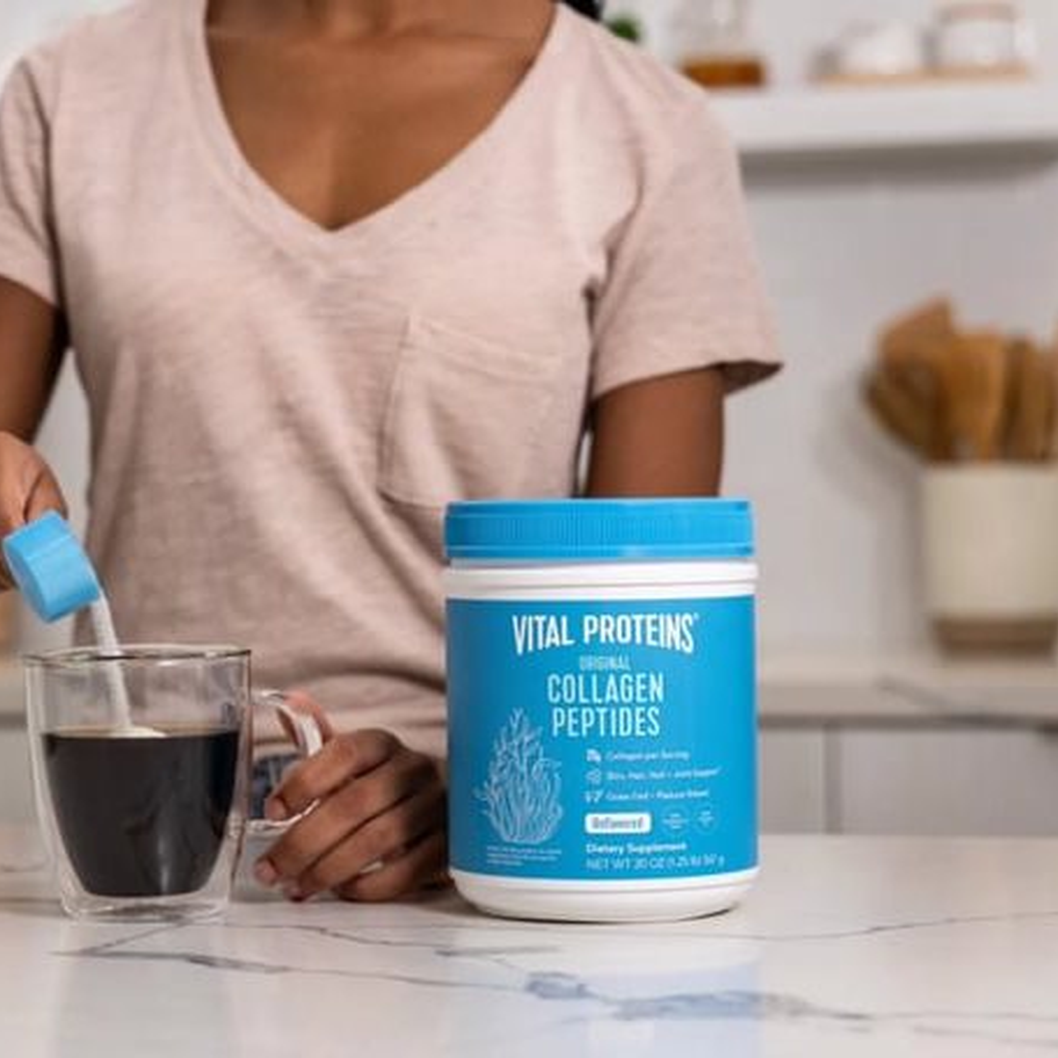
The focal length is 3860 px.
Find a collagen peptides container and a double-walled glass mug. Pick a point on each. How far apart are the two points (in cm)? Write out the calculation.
Collagen peptides container: pixel (604, 708), depth: about 149.2 cm
Double-walled glass mug: pixel (147, 773), depth: about 152.4 cm
Difference across the image: about 18.0 cm
Depth difference = 152.4 - 149.2 = 3.2 cm
Straight-line distance = sqrt(difference across the image^2 + depth difference^2) = sqrt(18.0^2 + 3.2^2) = 18.3 cm
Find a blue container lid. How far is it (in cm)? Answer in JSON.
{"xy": [599, 530], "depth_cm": 149.3}
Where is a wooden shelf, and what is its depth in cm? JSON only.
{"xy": [745, 121], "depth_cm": 280.4}
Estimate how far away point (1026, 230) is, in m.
2.918
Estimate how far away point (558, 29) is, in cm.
193.7
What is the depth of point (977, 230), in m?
2.927
